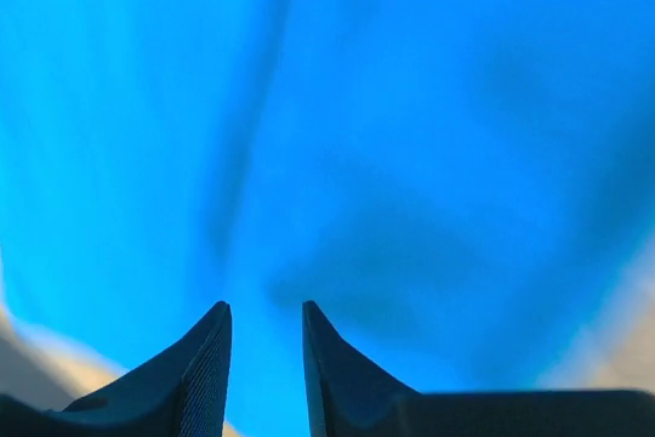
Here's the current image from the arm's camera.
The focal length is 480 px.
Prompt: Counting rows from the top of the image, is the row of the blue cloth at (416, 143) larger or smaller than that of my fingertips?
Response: smaller

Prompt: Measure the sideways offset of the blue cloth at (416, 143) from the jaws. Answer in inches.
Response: right 1.6 inches

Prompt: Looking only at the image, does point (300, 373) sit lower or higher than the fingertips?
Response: lower

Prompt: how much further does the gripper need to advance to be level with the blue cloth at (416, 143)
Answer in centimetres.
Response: 2.3 centimetres

